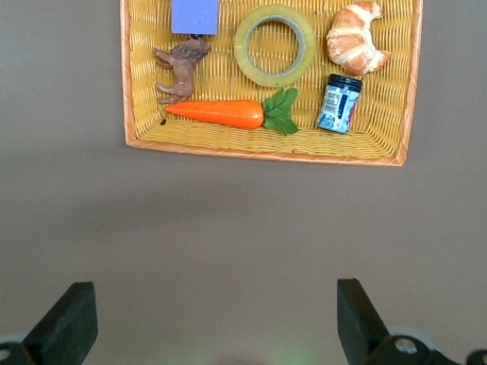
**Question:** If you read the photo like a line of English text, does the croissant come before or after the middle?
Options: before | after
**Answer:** after

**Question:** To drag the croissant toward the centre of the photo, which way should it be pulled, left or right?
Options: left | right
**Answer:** left

